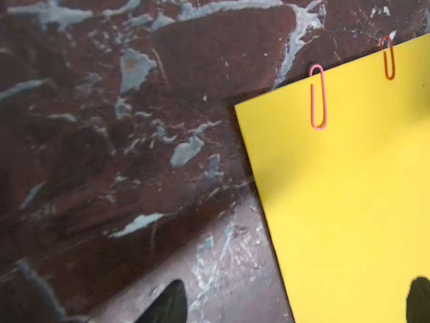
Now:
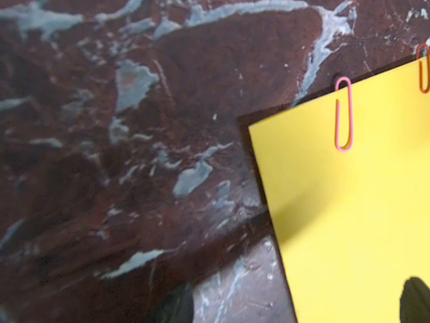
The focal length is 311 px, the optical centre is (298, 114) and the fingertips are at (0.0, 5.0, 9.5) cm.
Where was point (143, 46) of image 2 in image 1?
[142, 36]
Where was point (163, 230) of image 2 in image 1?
[162, 196]
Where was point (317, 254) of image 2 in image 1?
[300, 223]
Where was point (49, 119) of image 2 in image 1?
[65, 97]
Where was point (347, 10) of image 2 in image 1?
[317, 7]
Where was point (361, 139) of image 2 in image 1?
[334, 119]
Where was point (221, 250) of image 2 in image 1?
[213, 216]
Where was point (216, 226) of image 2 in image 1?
[209, 194]
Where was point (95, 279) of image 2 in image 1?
[104, 237]
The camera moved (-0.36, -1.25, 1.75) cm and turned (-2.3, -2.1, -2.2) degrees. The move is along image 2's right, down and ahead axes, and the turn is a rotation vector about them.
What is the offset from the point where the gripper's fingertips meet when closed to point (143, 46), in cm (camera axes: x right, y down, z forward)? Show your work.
In image 1: (142, 36)
Lens distortion: small, but non-square pixels can throw off triangulation
Depth by eye ~ 8.9 cm
Right of the camera ~ -4.5 cm
Down from the camera ~ -1.8 cm
From the fingertips = (right, down, depth) - fingertips = (-4.5, -1.8, 8.9) - (0.0, 5.0, 9.5) = (-4.5, -6.8, -0.6) cm
Between the fingers? no
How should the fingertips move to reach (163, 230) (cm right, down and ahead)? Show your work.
In image 1: (162, 196)
Lens distortion: small
Corrected for the turn = (162, 196) rotated by (2.3, 2.1, 2.2) degrees = (174, 177)
Parallax in y = 177 - 230 = -53 px
Pixels from centre = 177 - 114 = 63 px
Depth = (focal length * move down - pixels from centre * move ahead) / parallax = (311 * (-1.25) - 63 * 1.75) / (-53) = (-388.75 - 110.25) / (-53) = -499 / (-53) = 9.4 cm
Right of the camera ~ -4.1 cm
Down from the camera ~ 3.3 cm
From the fingertips = (right, down, depth) - fingertips = (-4.1, 3.3, 9.4) - (0.0, 5.0, 9.5) = (-4.1, -1.7, -0.1) cm
Between the fingers? maybe
